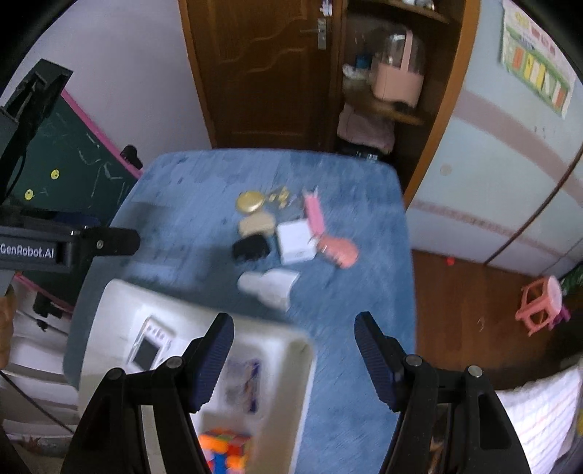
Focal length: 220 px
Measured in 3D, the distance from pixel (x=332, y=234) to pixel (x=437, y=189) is 674 mm.
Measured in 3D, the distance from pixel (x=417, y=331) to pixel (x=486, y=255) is 699 mm.
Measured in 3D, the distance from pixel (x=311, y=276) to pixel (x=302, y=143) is 1316 mm.
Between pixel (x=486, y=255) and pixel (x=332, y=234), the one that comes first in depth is pixel (x=332, y=234).
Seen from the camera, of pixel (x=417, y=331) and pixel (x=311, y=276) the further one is pixel (x=417, y=331).
